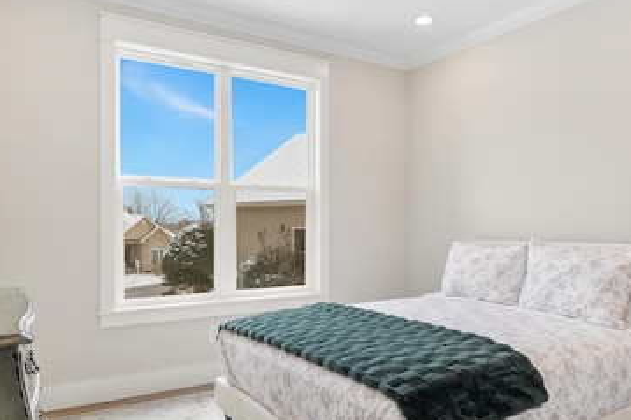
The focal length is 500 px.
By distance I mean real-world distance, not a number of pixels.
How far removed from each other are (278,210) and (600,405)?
2.87 m

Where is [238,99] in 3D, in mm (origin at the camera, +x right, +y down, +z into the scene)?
(-624, -912, 4218)

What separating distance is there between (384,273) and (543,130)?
199 cm

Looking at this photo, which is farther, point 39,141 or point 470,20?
point 470,20

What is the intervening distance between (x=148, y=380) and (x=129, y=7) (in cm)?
267

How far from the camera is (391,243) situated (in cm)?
490

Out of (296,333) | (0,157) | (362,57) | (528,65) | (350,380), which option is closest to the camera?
(350,380)

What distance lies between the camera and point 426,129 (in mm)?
4800

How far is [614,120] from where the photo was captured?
3.24m

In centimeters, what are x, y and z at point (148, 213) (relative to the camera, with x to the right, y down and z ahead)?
(-124, 3, 384)

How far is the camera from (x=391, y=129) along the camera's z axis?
4.91m

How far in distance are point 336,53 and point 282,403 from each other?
3.28 m

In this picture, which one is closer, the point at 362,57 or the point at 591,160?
the point at 591,160

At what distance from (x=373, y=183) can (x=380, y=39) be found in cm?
131

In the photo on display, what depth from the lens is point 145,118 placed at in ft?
12.7

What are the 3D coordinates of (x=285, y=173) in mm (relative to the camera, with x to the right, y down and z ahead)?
(-248, -320, 4444)

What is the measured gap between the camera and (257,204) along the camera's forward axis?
4.28 metres

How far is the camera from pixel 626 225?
10.3 ft

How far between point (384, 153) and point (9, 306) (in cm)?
367

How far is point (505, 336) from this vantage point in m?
2.40

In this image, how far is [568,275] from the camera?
2957 mm

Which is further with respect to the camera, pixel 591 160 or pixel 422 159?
pixel 422 159

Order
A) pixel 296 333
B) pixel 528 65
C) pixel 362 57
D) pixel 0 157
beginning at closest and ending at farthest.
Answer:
pixel 296 333, pixel 0 157, pixel 528 65, pixel 362 57
